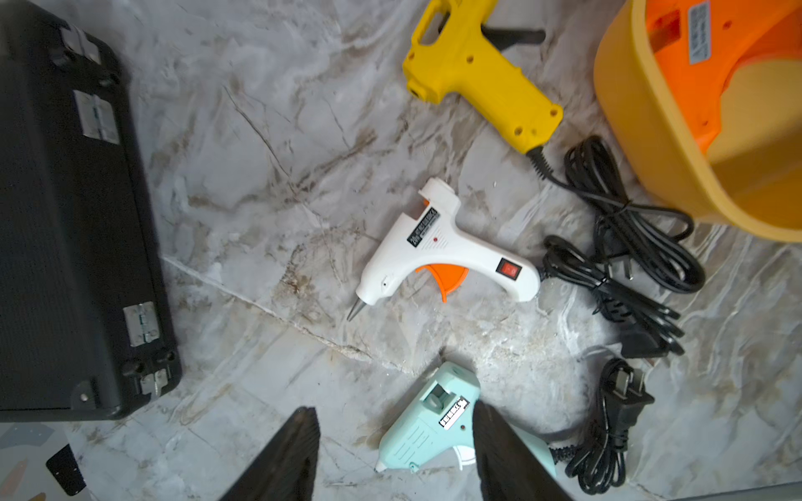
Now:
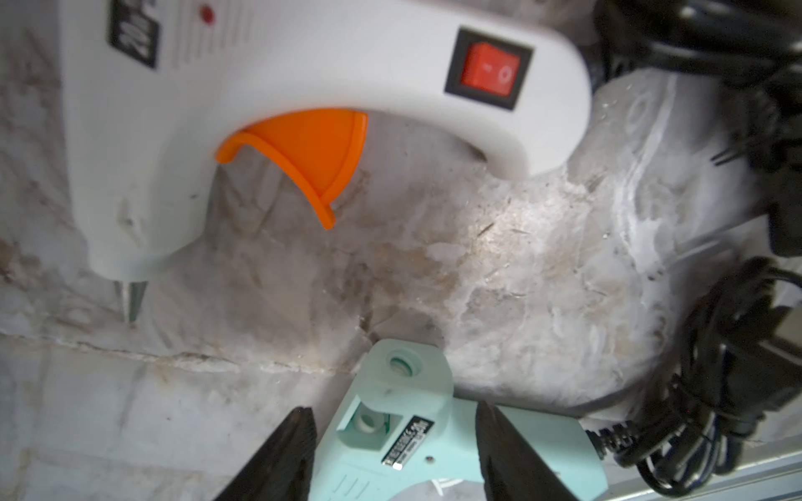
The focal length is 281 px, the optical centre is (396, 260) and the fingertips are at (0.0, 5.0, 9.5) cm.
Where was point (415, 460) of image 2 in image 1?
[455, 426]
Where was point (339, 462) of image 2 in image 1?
[417, 417]
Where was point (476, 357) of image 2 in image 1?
[492, 385]
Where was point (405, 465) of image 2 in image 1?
[450, 428]
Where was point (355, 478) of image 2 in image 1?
[422, 431]
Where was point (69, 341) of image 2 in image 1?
[300, 326]
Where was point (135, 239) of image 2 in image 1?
[381, 290]
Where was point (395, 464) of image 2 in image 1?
[445, 426]
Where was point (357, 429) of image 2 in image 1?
[428, 402]
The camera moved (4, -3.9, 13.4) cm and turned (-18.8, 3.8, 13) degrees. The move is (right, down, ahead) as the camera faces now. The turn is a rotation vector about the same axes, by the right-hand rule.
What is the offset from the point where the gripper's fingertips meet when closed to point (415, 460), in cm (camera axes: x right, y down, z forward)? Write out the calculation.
In image 1: (455, 426)
Lens distortion: small
With the camera's turn undone = (455, 426) rotated by (18.8, -3.8, -13) degrees = (452, 305)
Parallax in y = 305 - 460 = -155 px
Pixels from centre = 305 - 260 = 45 px
Depth = (focal length · move down - pixels from centre · move ahead) / parallax = (281 · (-3.9) - 45 · 13.4) / (-155) = (-1095.9 - 603) / (-155) = -1698.9 / (-155) = 11.0 cm
Right of the camera ≈ 0.8 cm
Down from the camera ≈ 7.3 cm
From the fingertips = (right, down, depth) - fingertips = (0.8, 7.3, 11.0) - (0.0, 5.0, 9.5) = (0.8, 2.3, 1.5) cm
Would the fingertips close on that exact spot? no
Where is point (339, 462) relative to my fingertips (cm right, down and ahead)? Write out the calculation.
In image 1: (417, 417)
Lens distortion: small
With the camera's turn undone = (417, 417) rotated by (18.8, -3.8, -13) degrees = (418, 306)
Parallax in y = 306 - 462 = -156 px
Pixels from centre = 306 - 260 = 46 px
Depth = (focal length · move down - pixels from centre · move ahead) / parallax = (281 · (-3.9) - 46 · 13.4) / (-156) = (-1095.9 - 616.4) / (-156) = -1712.3 / (-156) = 11.0 cm
Right of the camera ≈ -2.2 cm
Down from the camera ≈ 7.4 cm
From the fingertips = (right, down, depth) - fingertips = (-2.2, 7.4, 11.0) - (0.0, 5.0, 9.5) = (-2.2, 2.4, 1.5) cm
Would the fingertips close on that exact spot? no
